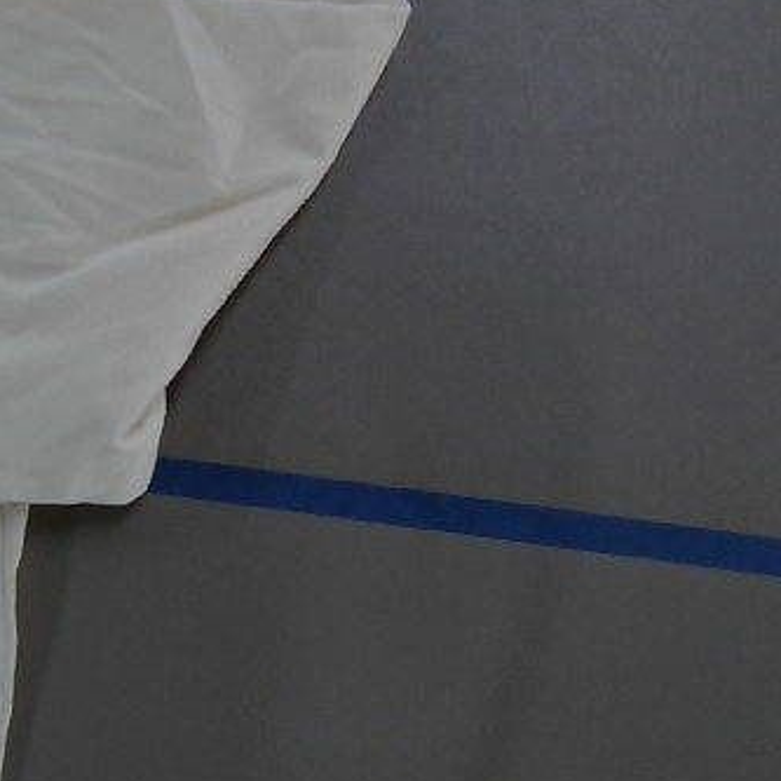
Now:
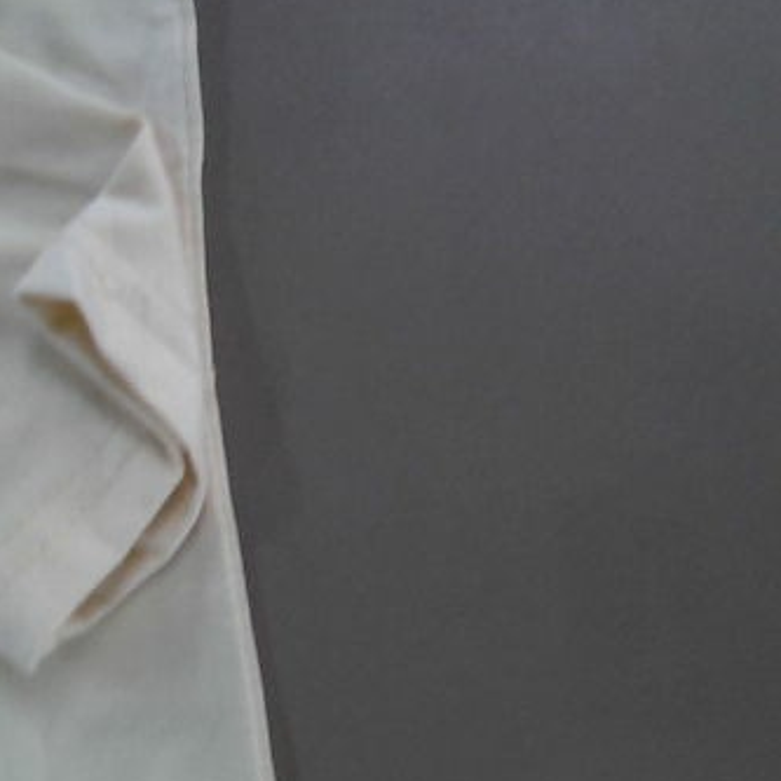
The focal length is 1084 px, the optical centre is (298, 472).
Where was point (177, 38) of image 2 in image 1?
out of view
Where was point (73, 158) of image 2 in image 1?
out of view
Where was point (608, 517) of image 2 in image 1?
out of view
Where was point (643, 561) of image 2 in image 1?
out of view
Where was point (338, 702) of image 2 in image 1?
out of view
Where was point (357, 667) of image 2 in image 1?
out of view
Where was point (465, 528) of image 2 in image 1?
out of view
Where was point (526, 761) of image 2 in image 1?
out of view
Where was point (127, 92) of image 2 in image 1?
out of view
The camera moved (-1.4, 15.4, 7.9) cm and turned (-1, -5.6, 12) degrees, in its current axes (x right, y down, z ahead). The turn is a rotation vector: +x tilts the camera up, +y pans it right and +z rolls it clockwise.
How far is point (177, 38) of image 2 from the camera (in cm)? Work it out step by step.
Same point in image 1: out of view, so can't triangulate
Depth: about 20.6 cm
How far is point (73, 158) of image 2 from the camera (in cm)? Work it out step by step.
Same point in image 1: out of view, so can't triangulate
Depth: about 20.6 cm
